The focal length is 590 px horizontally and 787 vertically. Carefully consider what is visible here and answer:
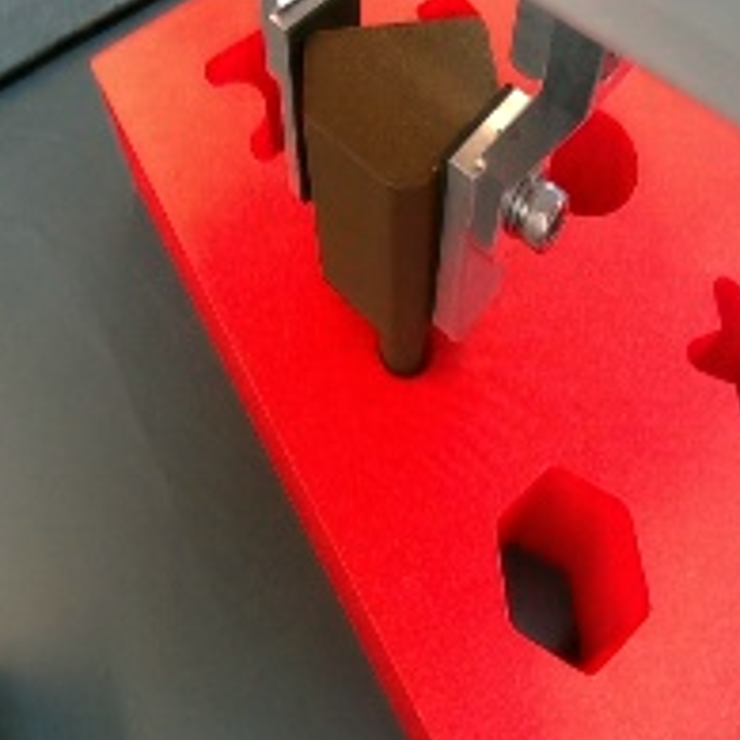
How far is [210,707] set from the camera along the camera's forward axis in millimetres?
170

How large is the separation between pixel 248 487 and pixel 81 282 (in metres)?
0.091

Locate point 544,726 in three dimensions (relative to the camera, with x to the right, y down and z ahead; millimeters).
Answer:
(36, 56, 125)

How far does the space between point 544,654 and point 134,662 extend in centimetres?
11.8

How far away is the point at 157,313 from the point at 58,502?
5.9 cm

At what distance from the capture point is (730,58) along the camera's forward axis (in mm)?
63

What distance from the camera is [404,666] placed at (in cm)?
12.9

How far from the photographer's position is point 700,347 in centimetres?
16.2

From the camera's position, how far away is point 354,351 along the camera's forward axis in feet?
0.511

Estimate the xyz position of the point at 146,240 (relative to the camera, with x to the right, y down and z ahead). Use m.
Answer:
(-0.087, -0.038, 0.227)

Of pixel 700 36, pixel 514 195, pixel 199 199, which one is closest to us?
pixel 700 36

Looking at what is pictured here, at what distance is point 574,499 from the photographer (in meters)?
0.151

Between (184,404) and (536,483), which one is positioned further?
(184,404)

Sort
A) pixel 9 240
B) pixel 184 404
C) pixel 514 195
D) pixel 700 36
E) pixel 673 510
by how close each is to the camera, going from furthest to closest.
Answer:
pixel 9 240 > pixel 184 404 > pixel 673 510 > pixel 514 195 > pixel 700 36

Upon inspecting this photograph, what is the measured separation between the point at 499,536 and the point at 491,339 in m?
0.039

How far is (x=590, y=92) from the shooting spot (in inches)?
3.89

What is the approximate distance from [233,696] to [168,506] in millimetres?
49

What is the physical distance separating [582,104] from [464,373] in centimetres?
6.4

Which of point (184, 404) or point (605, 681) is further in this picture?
point (184, 404)

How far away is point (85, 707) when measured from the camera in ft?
0.556

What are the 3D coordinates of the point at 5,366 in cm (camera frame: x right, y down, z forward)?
(-13.0, -0.1, 20.7)

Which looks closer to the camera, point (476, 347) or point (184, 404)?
point (476, 347)

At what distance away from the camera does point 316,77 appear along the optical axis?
0.121 m
